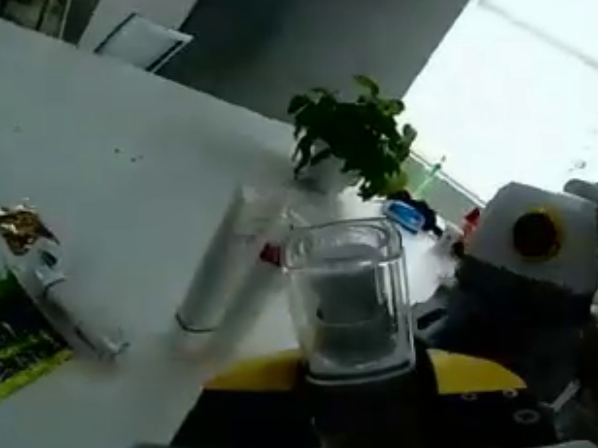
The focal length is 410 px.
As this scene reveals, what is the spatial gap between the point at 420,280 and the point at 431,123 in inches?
71.30

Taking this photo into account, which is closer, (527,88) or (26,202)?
(26,202)

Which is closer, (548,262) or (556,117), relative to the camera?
(548,262)

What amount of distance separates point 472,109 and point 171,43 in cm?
185.1

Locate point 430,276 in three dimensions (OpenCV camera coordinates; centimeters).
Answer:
(33.5, 14.2, 102.4)

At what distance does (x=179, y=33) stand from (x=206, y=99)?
28.0 centimetres

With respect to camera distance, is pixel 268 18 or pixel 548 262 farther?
pixel 268 18

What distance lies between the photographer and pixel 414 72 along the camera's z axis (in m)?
2.510

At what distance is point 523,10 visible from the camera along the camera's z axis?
2.106 m

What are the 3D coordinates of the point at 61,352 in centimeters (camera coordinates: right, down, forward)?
(-20.2, 11.2, 29.1)

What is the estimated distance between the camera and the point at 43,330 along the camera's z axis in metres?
0.296

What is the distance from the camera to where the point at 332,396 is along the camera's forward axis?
0.337 ft

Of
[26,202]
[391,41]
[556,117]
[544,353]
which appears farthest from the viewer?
[391,41]

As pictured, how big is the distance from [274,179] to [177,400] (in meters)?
0.744

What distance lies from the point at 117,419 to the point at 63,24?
277.1cm

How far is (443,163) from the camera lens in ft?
8.063

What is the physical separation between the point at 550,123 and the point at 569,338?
7.909ft

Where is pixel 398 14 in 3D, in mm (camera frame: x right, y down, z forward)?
(674, -1465, 2543)

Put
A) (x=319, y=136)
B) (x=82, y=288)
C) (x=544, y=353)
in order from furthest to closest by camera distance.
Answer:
1. (x=319, y=136)
2. (x=82, y=288)
3. (x=544, y=353)

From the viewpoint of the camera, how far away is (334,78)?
2.798 meters

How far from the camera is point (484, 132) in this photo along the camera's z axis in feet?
7.534

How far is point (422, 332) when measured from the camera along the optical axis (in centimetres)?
18.0

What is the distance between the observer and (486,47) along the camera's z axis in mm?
2263
